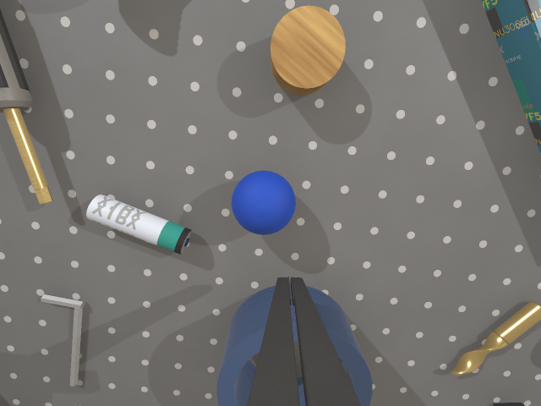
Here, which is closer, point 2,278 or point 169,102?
point 169,102

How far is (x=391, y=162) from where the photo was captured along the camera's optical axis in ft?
0.62

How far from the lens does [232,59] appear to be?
173mm

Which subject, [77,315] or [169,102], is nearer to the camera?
[169,102]

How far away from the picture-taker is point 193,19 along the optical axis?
0.552 feet

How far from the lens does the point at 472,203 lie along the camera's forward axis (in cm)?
19.4

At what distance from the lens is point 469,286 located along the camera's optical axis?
20.9cm

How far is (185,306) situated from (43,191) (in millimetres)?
125

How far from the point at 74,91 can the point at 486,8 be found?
26.1 cm

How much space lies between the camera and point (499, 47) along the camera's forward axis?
0.563 feet

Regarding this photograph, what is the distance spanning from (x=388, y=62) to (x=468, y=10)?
2.14 inches

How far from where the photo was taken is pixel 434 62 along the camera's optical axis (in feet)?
0.57

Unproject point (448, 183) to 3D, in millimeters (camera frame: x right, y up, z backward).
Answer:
(124, 14, -191)

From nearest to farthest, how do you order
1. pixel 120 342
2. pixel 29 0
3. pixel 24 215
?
pixel 29 0 < pixel 24 215 < pixel 120 342

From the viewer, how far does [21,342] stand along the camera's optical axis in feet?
0.72

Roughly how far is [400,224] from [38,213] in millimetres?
260

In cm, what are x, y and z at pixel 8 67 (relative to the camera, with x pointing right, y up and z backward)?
(-15.2, 7.9, -15.9)
